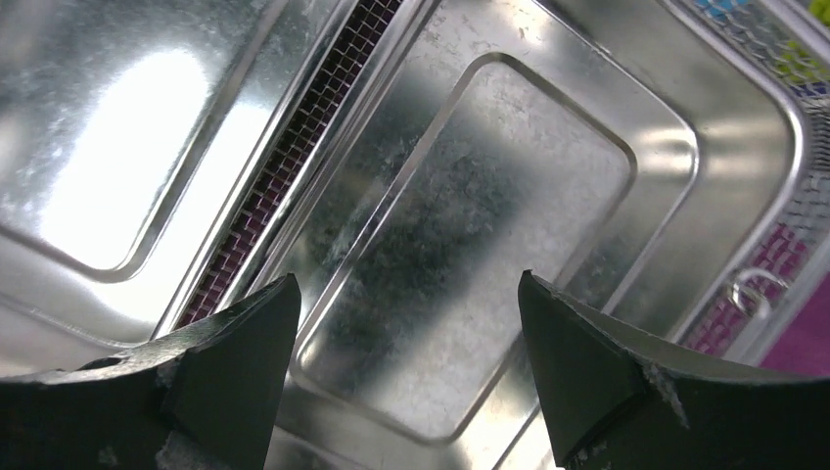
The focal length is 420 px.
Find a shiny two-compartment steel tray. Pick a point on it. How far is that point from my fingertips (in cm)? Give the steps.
Where the fingertips would meet: pixel (408, 284), depth: about 15.0 cm
Shiny two-compartment steel tray: pixel (540, 146), depth: about 18.8 cm
Ahead = object depth - fingertip depth = 18.8 - 15.0 = 3.8 cm
Right of the fingertips: about 5.9 cm
Down from the fingertips: about -5.7 cm
Distance = sqrt(ahead^2 + right^2 + down^2) = sqrt(3.8^2 + 5.9^2 + (-5.7)^2) = 9.0 cm
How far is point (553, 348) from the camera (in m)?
0.113
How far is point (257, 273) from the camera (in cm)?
17.9
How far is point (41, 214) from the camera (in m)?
0.169
